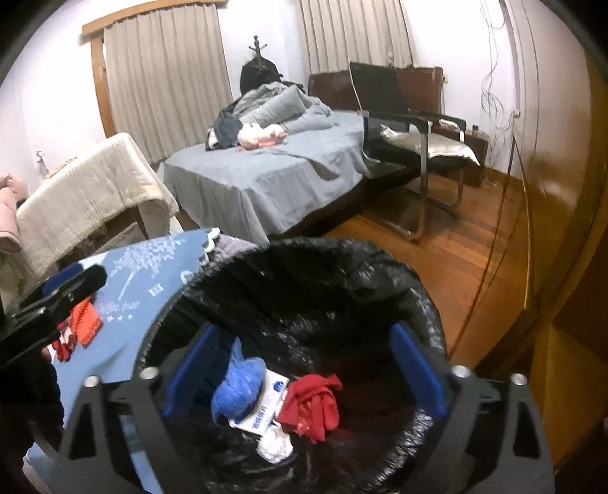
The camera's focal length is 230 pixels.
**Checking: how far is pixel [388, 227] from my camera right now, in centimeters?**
Maybe 123.1cm.

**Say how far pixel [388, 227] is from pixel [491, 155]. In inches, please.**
Close to 61.2in.

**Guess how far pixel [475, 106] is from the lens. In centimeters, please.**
Around 136.0cm.

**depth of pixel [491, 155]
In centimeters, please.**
Approximately 151.3cm.

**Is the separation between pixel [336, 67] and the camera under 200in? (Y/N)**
Y

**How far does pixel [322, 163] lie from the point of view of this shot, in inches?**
Pixel [322, 163] sits about 40.1in away.

